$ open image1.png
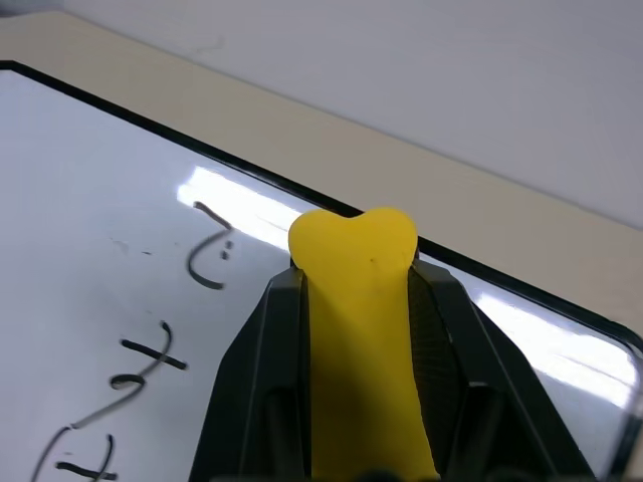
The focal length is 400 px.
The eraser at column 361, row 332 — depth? 9.4 cm
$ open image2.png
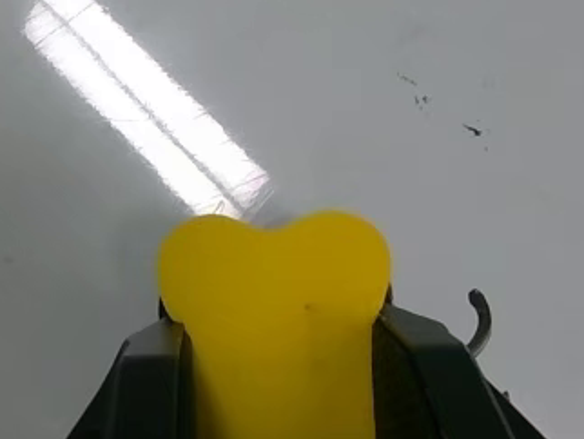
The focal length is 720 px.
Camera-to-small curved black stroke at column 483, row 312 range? 11.0 cm
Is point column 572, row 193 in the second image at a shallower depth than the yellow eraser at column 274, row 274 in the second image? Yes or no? No
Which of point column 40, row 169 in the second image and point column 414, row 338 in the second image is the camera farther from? Point column 40, row 169 in the second image
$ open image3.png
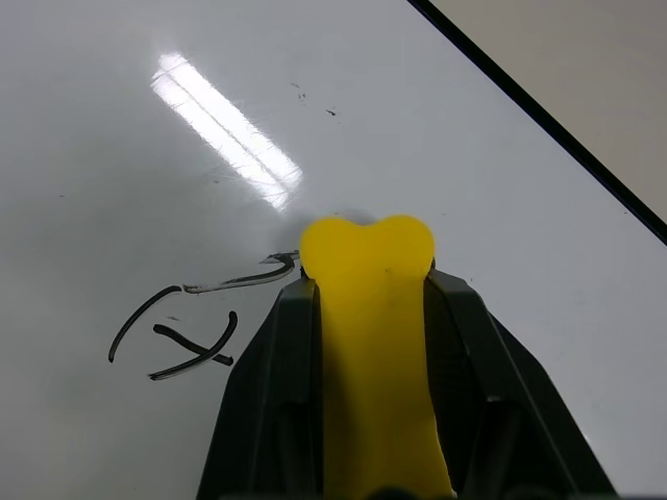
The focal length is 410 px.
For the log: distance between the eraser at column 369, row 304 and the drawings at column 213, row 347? 4.4 cm
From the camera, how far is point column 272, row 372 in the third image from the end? 6.3 cm
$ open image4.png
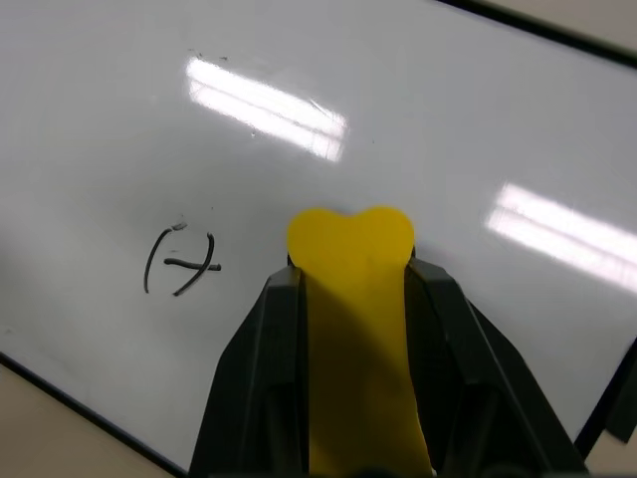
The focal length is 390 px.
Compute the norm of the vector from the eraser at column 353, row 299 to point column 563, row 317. 7.3 cm
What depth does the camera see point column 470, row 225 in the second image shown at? 11.3 cm
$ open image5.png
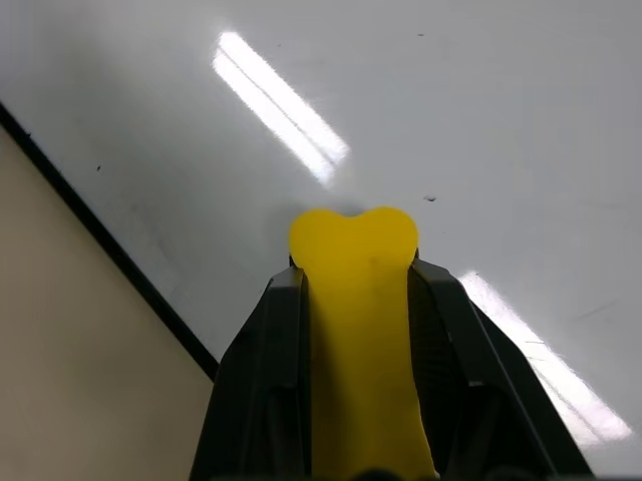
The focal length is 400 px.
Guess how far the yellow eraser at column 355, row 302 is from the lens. 9.0 cm
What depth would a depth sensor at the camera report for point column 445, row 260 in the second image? 11.2 cm
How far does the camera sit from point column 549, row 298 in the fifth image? 11.4 cm
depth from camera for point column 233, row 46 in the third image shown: 11.2 cm
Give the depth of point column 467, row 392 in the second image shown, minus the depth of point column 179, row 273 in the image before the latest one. -6.7 cm
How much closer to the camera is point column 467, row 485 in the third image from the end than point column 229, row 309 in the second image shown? 2.3 cm
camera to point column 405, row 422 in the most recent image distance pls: 8.2 cm
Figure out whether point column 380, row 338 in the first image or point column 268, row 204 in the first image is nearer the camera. Point column 380, row 338 in the first image
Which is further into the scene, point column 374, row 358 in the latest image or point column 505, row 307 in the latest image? Point column 505, row 307 in the latest image
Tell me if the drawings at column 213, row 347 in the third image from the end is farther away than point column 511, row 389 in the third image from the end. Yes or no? Yes
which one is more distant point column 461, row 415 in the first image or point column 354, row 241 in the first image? Point column 354, row 241 in the first image
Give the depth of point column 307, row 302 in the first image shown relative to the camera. 9.0 cm
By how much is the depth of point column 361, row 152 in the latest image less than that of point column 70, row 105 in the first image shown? 5.8 cm
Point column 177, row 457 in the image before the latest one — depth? 14.7 cm
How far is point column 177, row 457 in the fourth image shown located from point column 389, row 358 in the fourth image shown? 10.6 cm
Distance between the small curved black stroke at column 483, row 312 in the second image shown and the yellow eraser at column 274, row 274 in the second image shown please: 3.7 cm
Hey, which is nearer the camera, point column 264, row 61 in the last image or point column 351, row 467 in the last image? Point column 351, row 467 in the last image
